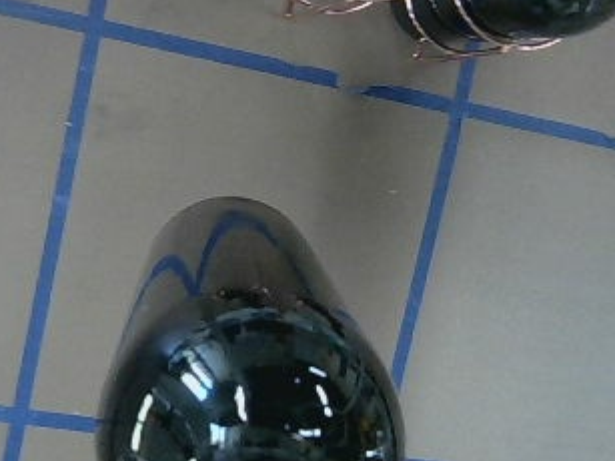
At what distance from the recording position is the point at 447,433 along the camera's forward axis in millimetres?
640

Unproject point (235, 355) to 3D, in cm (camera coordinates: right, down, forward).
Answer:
(-1.6, 2.8, 20.5)

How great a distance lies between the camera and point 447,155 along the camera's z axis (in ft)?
2.03

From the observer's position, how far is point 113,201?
55.5cm

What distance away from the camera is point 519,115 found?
62.9 cm

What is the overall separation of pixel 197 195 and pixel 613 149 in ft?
0.94

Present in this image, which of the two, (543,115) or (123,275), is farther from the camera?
(543,115)

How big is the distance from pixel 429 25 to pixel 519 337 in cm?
22.9

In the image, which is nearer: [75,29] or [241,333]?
[241,333]

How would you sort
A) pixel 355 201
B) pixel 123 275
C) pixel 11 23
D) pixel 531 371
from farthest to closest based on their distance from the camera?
pixel 531 371 > pixel 355 201 > pixel 123 275 > pixel 11 23

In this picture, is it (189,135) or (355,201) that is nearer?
(189,135)

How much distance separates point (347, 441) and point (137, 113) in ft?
1.27

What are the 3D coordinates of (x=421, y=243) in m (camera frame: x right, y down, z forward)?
(0.074, 0.009, 0.619)

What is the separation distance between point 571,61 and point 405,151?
0.418 feet

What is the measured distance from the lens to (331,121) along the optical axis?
591mm

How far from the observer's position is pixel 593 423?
0.67m

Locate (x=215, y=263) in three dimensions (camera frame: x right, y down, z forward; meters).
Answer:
(-0.026, 0.009, 0.264)

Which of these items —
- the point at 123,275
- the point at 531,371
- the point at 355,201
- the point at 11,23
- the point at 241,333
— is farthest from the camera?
the point at 531,371

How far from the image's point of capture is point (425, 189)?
2.018 ft

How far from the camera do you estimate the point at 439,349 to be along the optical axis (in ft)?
2.07

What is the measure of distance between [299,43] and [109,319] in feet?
0.68

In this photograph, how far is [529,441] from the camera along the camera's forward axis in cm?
65.9

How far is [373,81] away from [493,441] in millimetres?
259
